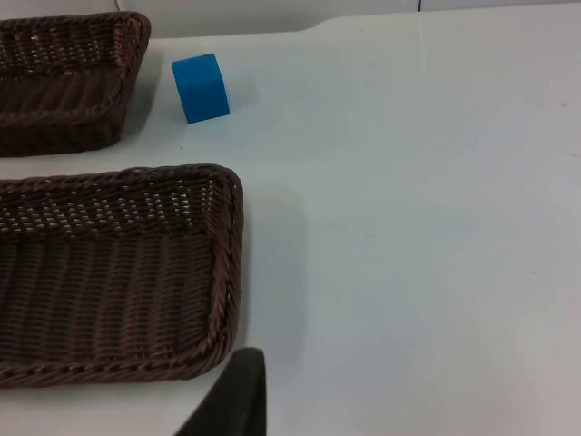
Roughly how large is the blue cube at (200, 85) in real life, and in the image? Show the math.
Real size ≈ 6.6 cm
Endpoints: (193, 57), (208, 118)
Size in the image = √((208 - 193)² + (118 - 57)²) = 63 px
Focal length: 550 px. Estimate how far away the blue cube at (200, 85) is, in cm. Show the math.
Depth = focal length · real size / size in the image = 550 · 6.6 / 63 = 57.6 cm
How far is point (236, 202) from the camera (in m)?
0.45
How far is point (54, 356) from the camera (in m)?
0.43
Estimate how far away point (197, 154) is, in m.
0.59
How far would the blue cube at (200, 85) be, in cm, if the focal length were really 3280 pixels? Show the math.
Depth = focal length · real size / size in the image = 3280 · 6.6 / 63 = 343.6 cm
